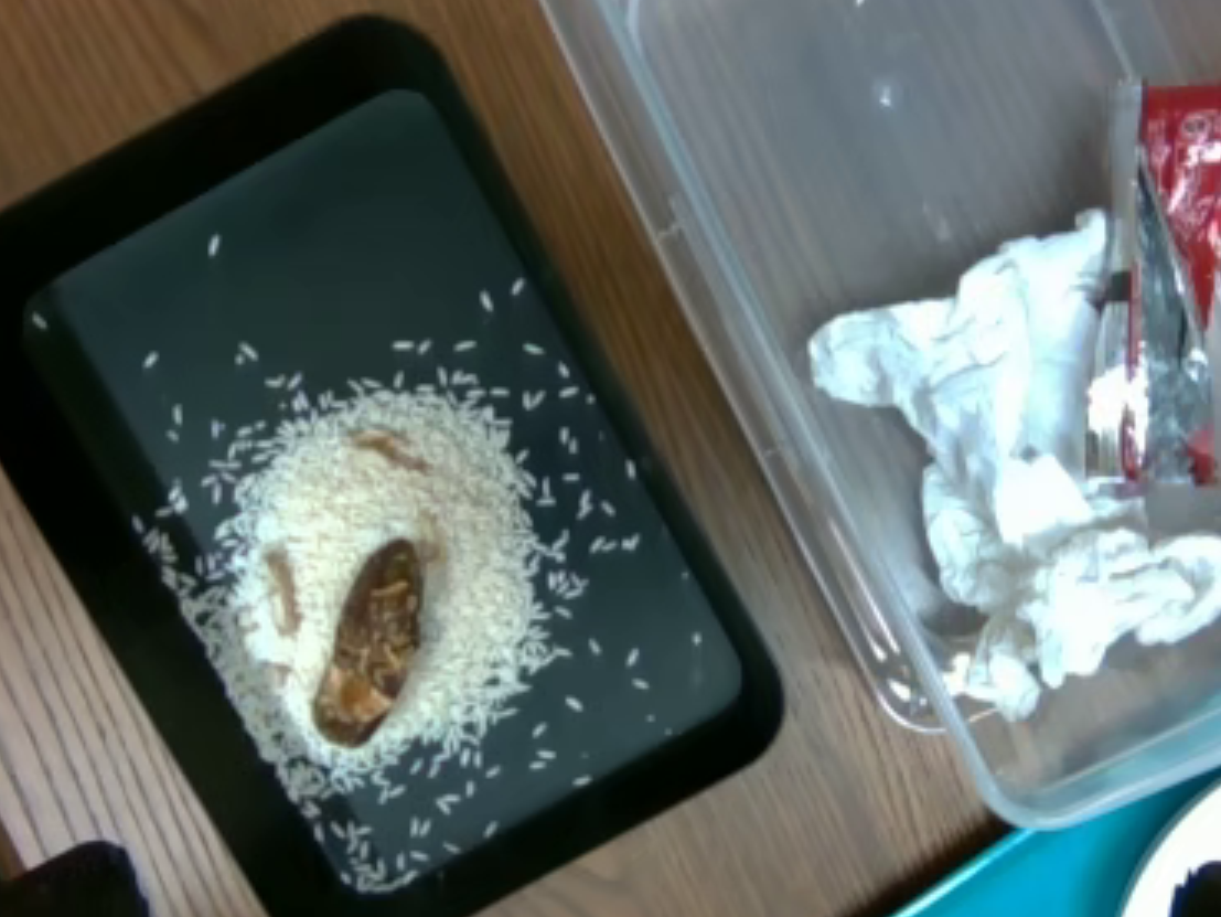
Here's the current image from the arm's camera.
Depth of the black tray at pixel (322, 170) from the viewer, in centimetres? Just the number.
36.8

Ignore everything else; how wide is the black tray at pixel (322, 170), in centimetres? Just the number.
19.2

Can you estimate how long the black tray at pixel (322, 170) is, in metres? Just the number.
0.282

